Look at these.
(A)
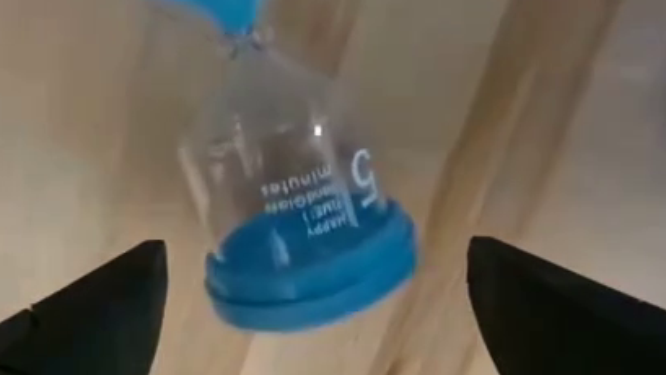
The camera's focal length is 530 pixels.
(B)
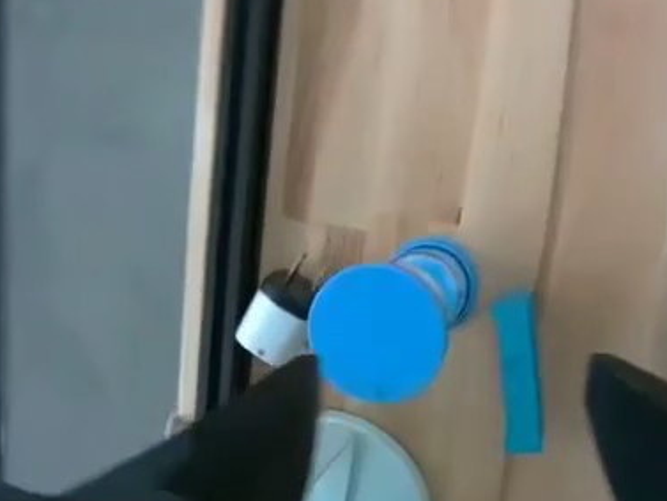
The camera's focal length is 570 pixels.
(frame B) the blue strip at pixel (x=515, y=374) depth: 0.224 meters
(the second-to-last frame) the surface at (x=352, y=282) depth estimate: 0.098 meters
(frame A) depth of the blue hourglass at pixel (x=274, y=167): 0.103 meters
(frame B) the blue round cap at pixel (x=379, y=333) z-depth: 0.174 meters
